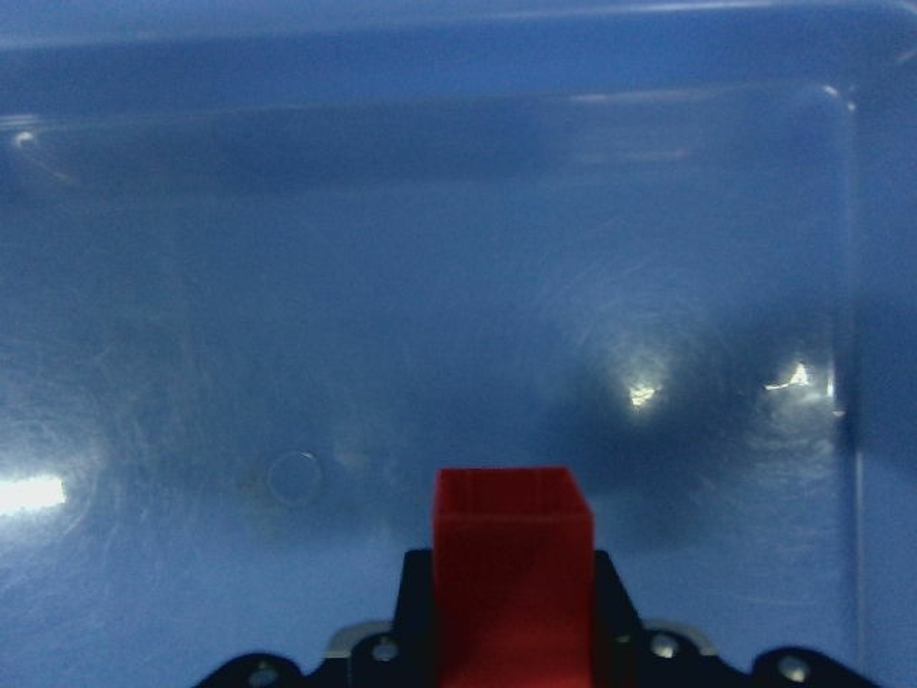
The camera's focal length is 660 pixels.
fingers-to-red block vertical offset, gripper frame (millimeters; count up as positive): 19
